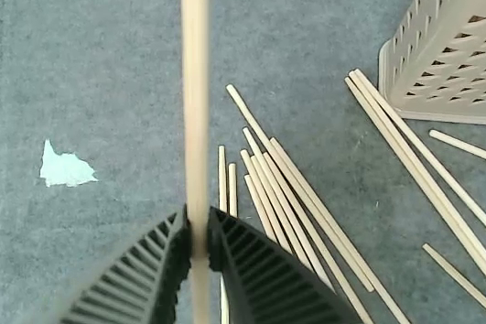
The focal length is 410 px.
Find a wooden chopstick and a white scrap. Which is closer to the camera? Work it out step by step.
Wooden chopstick: pixel (195, 87), depth ≈ 10.5 cm
White scrap: pixel (66, 167), depth ≈ 34.4 cm
Comparison: 10.5 < 34.4
Closer: wooden chopstick
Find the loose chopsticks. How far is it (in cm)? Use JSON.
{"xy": [298, 206], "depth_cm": 31.6}
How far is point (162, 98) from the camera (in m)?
0.358
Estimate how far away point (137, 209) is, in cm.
32.9
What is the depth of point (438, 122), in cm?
33.4
